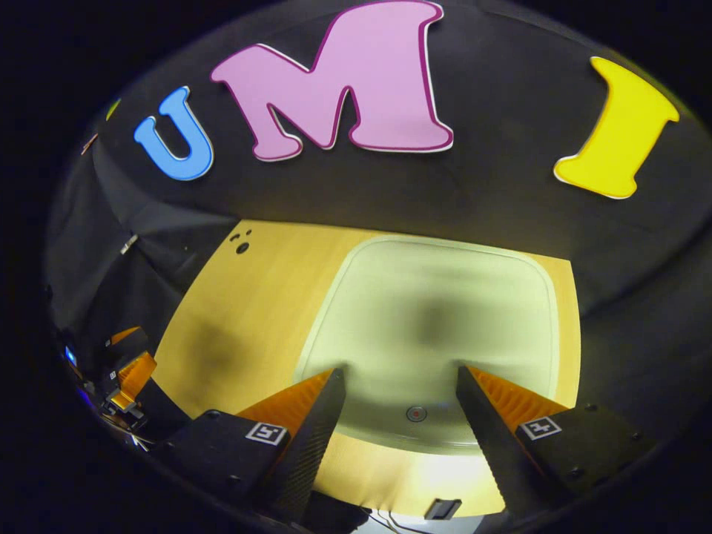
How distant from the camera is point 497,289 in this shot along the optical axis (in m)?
0.180

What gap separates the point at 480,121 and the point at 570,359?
503 mm

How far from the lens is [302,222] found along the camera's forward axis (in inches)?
28.07

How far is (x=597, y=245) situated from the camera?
28.3 cm

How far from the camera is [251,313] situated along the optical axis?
56.9cm

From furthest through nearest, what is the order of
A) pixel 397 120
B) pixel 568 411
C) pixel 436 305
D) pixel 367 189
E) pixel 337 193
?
pixel 337 193 → pixel 367 189 → pixel 397 120 → pixel 436 305 → pixel 568 411

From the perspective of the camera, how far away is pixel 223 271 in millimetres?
700

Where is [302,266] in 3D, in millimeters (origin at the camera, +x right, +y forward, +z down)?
(-143, 623, -2)

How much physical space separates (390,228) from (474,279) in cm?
39.9

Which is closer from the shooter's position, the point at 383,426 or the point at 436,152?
the point at 383,426

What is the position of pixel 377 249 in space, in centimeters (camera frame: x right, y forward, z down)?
(2.1, 23.9, -2.0)

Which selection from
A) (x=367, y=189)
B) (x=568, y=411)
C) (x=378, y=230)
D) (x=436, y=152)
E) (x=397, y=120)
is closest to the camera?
(x=568, y=411)

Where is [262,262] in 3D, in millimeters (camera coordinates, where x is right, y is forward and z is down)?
(-279, 672, -15)

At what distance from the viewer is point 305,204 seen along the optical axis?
566 millimetres

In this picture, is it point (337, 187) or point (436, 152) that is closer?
point (436, 152)

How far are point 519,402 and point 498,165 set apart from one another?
0.322 metres

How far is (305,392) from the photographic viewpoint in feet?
0.376

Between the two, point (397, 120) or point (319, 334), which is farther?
point (397, 120)

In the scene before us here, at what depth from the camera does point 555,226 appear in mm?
318

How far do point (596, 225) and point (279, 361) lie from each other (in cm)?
70.3

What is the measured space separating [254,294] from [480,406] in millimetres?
617

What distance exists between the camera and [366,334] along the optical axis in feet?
0.609

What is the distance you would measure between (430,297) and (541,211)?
30.0 cm
